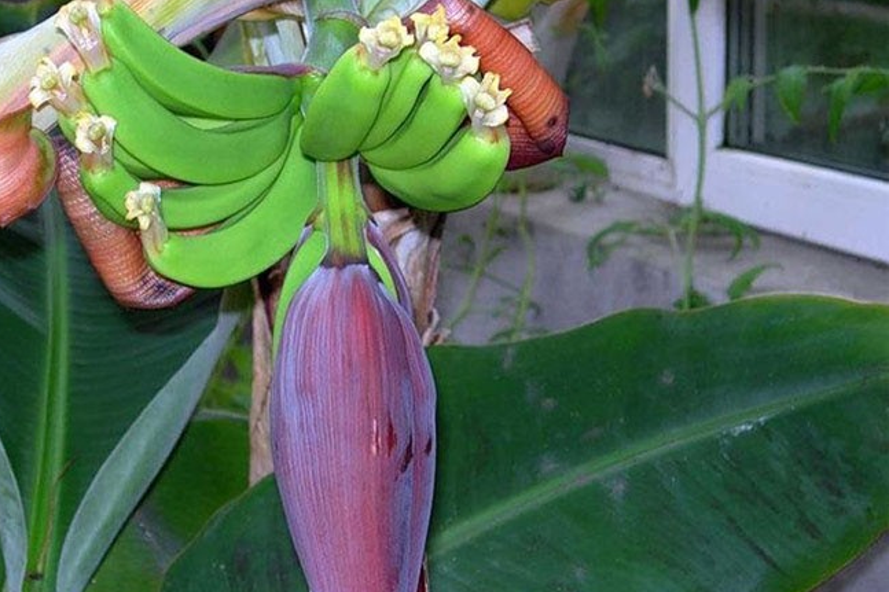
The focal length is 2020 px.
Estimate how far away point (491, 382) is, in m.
1.293
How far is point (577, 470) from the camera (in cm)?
127.0
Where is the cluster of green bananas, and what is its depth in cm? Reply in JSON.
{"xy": [176, 139], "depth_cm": 95.7}
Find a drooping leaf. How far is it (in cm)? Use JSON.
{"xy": [21, 323], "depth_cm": 141.7}
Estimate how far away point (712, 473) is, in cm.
124.0
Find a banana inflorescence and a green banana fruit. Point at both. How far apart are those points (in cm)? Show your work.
Banana inflorescence: pixel (261, 139), depth ≈ 99.9 cm
Green banana fruit: pixel (177, 197), depth ≈ 99.2 cm
Offset in the image plane ≈ 5.0 cm
Depth offset = 99.9 − 99.2 = 0.7 cm
Distance = √(offset in the image plane² + depth offset²) = √(5.0² + 0.7²) = 5.0 cm
